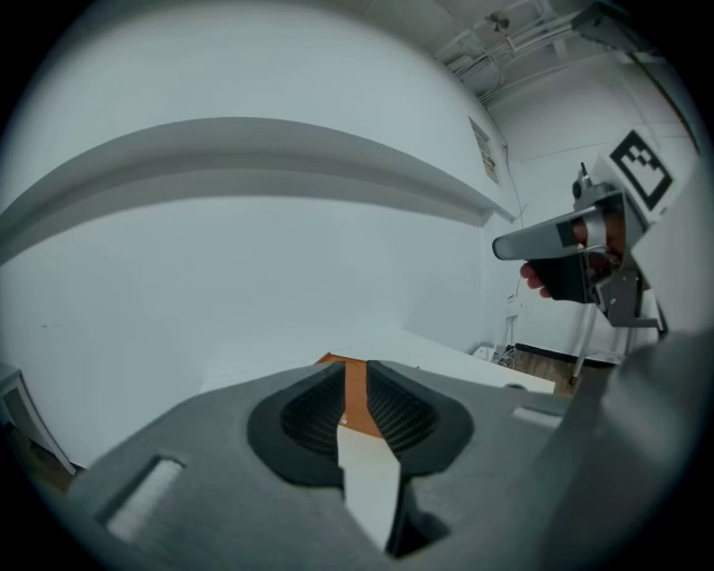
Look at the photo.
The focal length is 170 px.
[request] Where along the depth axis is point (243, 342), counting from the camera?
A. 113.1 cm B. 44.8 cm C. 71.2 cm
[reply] B
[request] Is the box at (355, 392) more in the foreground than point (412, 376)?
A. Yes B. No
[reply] B
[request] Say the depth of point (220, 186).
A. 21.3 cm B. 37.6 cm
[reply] B
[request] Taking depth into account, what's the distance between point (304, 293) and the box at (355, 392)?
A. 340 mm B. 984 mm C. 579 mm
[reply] A
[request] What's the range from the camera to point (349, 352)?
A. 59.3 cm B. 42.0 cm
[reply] A
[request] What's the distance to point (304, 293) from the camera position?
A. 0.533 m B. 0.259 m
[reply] A
